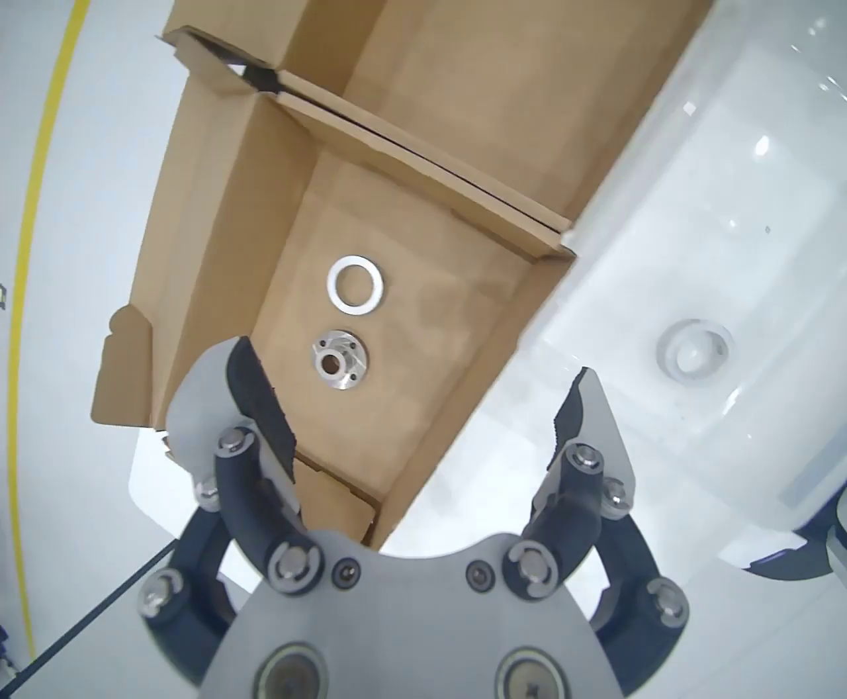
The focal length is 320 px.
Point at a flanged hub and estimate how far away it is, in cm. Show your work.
Position in the image: (337, 358)
Opposite edges: (327, 332), (354, 386)
Span in the image = √((354 − 327)² + (386 − 332)²) = 60 px
Actual span ≈ 5.7 cm
Distance = focal length × actual span ÷ span in the image = 320 × 5.7 ÷ 60 = 30.4 cm
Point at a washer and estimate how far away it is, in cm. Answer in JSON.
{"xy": [355, 284], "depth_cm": 27.9}
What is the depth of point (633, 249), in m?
0.231
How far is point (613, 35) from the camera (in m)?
0.200
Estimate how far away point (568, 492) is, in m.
0.076
